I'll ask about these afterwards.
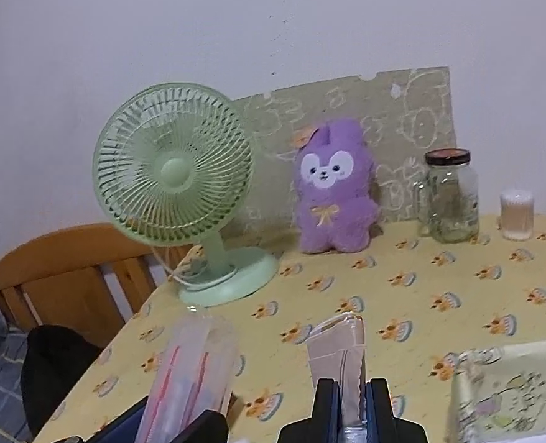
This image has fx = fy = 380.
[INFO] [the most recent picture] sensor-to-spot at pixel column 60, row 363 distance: 78.1 cm
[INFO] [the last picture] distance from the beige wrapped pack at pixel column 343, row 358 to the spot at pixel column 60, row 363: 89.9 cm
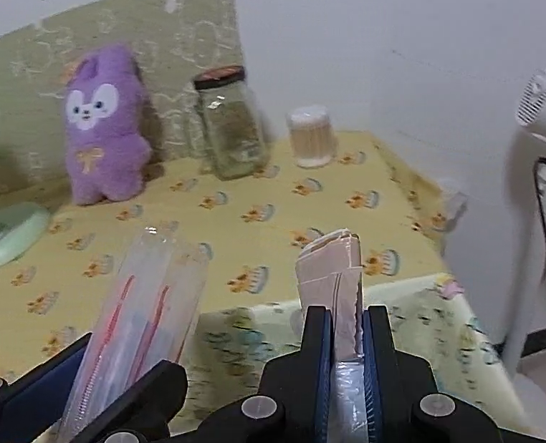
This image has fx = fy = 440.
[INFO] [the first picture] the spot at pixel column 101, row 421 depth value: 37.2 cm
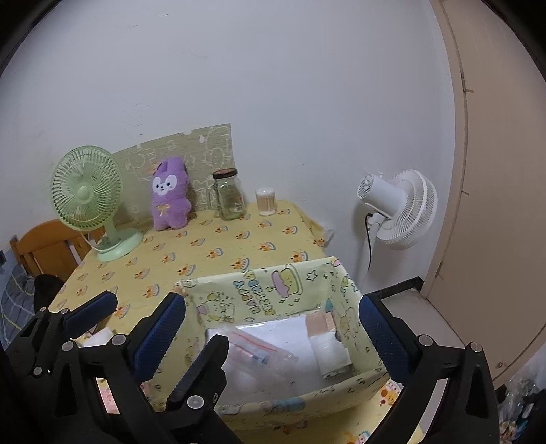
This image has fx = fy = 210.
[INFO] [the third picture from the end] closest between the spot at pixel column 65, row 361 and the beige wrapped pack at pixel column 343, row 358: the beige wrapped pack at pixel column 343, row 358
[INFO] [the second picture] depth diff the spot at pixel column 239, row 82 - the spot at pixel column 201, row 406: 30.8 cm
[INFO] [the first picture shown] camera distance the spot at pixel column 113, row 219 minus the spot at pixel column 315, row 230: -14.1 cm
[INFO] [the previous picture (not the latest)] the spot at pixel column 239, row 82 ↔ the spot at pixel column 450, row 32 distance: 34.5 cm
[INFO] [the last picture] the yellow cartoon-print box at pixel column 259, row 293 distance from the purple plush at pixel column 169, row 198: 46.3 cm
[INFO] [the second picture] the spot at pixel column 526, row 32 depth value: 59.9 cm
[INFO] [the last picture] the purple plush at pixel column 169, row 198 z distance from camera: 56.4 cm
